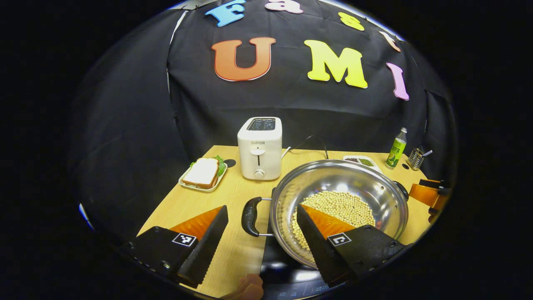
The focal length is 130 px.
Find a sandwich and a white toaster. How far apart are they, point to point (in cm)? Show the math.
Sandwich: pixel (200, 177), depth ≈ 33.9 cm
White toaster: pixel (260, 132), depth ≈ 34.1 cm
Gap across the image ≈ 21.8 cm
Depth gap = 34.1 − 33.9 = 0.2 cm
Straight-line distance = √(gap across the image² + depth gap²) = √(21.8² + 0.2²) = 21.8 cm
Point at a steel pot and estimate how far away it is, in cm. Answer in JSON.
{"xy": [335, 175], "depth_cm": 29.0}
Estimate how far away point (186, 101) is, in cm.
54.8
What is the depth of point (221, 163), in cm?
41.5
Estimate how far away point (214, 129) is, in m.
0.632
